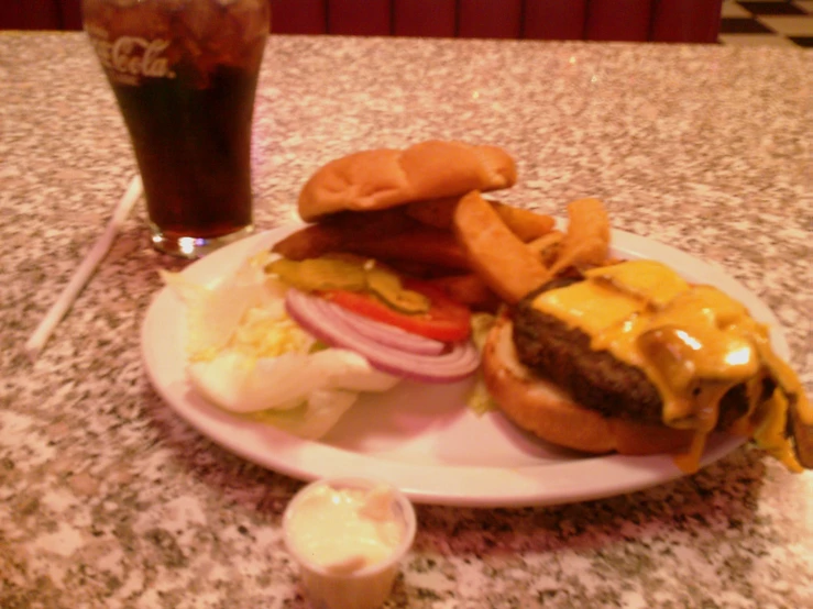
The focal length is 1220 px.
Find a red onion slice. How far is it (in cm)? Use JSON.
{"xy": [380, 352], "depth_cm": 55.5}
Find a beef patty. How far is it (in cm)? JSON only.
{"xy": [596, 368], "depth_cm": 51.3}
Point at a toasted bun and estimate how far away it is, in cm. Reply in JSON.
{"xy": [405, 178], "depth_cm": 60.0}
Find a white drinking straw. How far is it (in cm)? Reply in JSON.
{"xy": [83, 272], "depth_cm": 67.2}
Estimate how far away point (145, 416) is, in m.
0.563
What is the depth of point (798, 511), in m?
0.514
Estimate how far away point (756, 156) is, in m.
0.888
